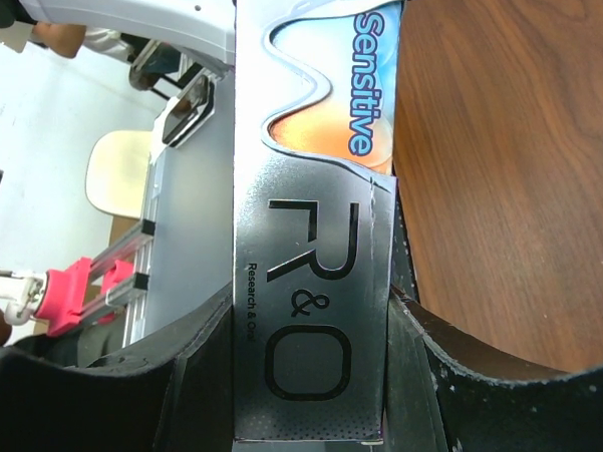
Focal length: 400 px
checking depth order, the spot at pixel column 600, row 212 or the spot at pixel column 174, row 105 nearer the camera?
the spot at pixel column 600, row 212
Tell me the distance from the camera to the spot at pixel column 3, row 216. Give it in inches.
~91.4 inches
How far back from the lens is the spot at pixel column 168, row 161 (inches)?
~33.5 inches
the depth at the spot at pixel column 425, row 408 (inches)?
~2.6 inches
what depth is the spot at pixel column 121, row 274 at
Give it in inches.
~31.7 inches
